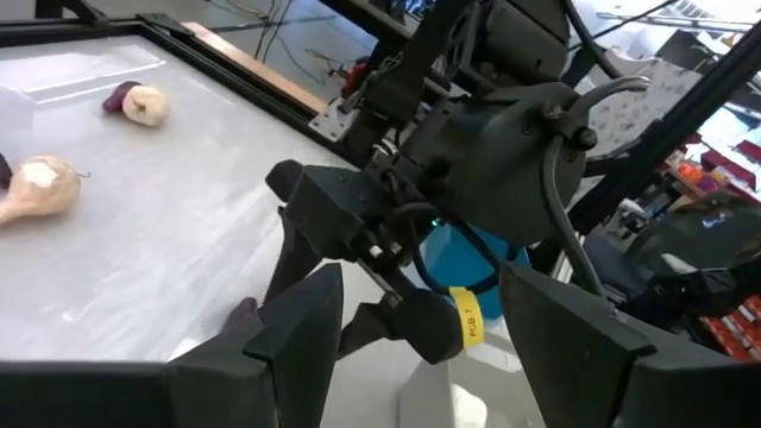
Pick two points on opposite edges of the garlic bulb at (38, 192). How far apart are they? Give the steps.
Actual span ~ 4.0 cm
Opposite edges: (32, 158), (43, 215)
Span in the image = sqrt((43 - 32)**2 + (215 - 158)**2) = 58 px
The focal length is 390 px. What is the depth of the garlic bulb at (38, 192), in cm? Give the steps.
Distance = focal length * actual span / span in the image = 390 * 4.0 / 58 = 26.9 cm
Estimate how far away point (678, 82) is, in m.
3.325
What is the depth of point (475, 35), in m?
0.229
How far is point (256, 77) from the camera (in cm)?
62.8
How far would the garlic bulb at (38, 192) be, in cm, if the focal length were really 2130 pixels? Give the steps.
Distance = focal length * actual span / span in the image = 2130 * 4.0 / 58 = 146.9 cm
